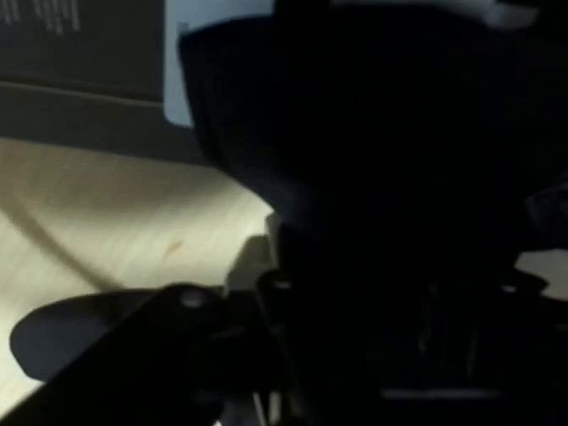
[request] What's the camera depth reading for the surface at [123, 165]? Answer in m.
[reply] Depth: 0.164 meters.
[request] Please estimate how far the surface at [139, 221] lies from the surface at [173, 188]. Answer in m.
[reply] Approximately 0.014 meters.
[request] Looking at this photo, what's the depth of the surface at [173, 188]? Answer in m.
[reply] The surface at [173, 188] sits about 0.166 meters away.
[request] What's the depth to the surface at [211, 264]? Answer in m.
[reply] Around 0.177 meters.
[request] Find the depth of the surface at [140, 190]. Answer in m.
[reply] Maybe 0.166 meters.
